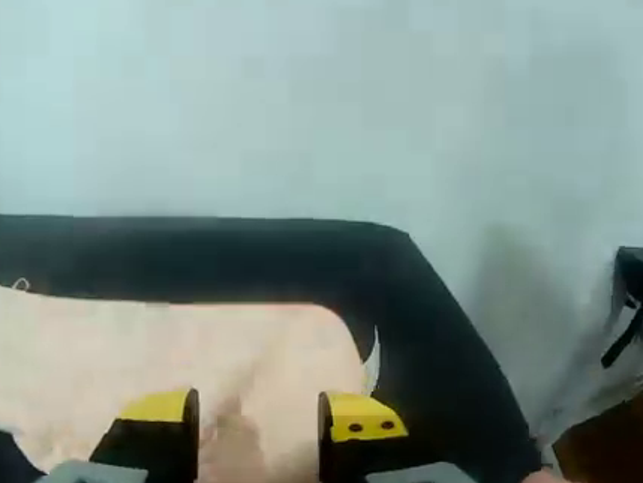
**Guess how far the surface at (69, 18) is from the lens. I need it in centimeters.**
Approximately 34.0 centimeters

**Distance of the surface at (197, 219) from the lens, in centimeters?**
Approximately 48.7 centimeters

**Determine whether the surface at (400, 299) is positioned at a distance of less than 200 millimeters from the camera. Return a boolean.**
False

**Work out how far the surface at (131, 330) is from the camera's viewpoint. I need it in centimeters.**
Approximately 20.9 centimeters

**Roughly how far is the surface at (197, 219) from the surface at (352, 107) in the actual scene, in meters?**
Approximately 0.307 meters

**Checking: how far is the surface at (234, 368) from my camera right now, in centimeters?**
Approximately 18.9 centimeters

